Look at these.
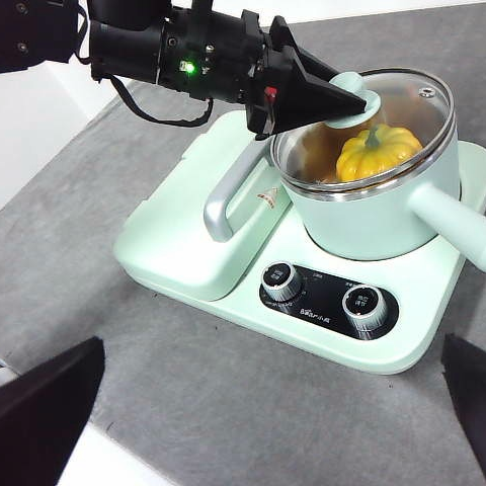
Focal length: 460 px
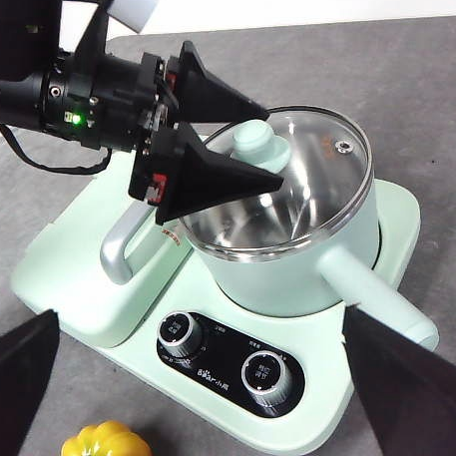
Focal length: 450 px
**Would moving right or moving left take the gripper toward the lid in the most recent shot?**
Right

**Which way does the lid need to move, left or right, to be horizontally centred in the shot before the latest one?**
Left

